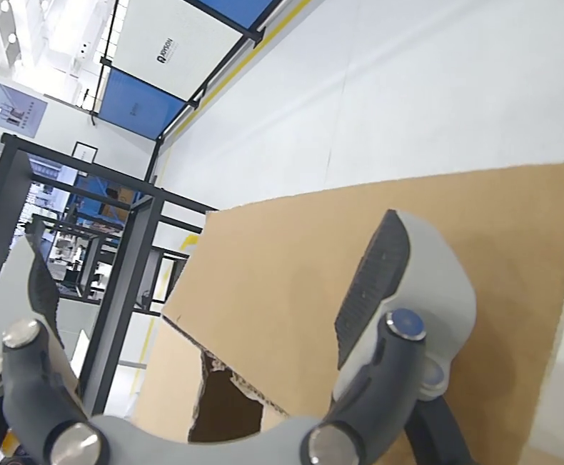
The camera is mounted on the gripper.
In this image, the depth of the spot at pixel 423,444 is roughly 3.4 inches.
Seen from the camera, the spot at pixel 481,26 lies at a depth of 44.4 inches.
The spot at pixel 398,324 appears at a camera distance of 3.2 inches.
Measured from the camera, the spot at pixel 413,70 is 52.2 inches away.
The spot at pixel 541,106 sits 36.2 inches from the camera.
